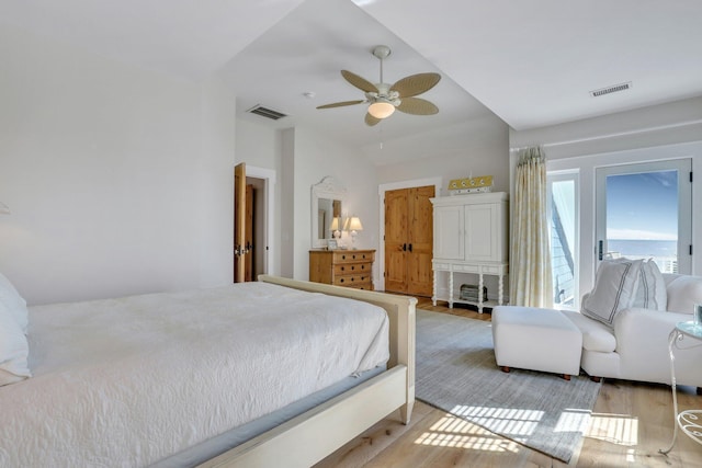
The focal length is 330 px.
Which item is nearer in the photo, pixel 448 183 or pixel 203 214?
pixel 203 214

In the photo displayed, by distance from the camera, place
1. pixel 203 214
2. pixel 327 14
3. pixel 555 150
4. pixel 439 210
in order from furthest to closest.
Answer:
pixel 439 210
pixel 555 150
pixel 203 214
pixel 327 14

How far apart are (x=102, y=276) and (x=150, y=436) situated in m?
2.25

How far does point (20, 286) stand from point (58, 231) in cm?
45

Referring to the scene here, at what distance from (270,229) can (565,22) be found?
13.7 feet

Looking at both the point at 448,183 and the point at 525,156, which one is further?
the point at 448,183

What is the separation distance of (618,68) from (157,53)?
3786mm

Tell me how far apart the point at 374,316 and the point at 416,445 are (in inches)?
28.4

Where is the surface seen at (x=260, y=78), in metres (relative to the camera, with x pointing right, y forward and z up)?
(-0.98, 3.51, 1.68)

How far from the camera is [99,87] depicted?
8.71 feet

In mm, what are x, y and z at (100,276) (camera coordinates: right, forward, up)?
(-2061, 2676, -352)

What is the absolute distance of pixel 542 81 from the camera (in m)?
2.93

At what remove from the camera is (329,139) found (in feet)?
18.4

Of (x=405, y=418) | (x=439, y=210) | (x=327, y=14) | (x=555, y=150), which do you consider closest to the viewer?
(x=405, y=418)

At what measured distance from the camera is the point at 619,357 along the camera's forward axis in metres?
2.38

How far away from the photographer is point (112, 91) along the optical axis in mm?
2721

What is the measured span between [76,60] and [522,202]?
4778mm

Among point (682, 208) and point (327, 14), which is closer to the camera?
point (327, 14)

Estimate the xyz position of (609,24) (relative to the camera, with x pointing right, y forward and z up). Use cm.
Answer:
(169, 213, 137)

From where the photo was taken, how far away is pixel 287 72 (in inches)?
133

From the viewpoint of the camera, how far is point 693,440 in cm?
160

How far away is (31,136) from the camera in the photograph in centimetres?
237

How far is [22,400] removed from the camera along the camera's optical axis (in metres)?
0.85
